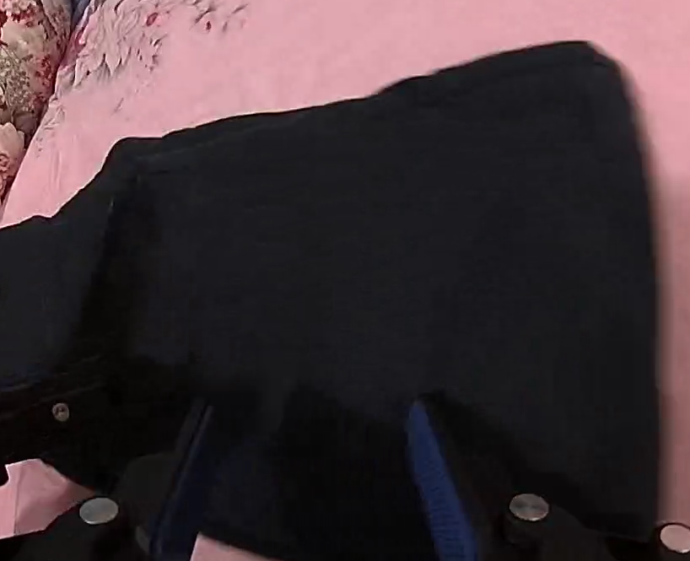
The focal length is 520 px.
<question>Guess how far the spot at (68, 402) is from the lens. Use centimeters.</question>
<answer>Roughly 14.2 cm.</answer>
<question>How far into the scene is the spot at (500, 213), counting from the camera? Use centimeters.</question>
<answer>Approximately 13.3 cm.</answer>
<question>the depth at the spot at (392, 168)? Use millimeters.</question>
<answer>About 156 mm from the camera.</answer>
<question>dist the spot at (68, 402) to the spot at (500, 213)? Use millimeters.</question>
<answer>My estimate is 139 mm.</answer>
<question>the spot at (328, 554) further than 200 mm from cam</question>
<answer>nope</answer>
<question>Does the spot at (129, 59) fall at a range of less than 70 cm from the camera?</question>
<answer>yep</answer>
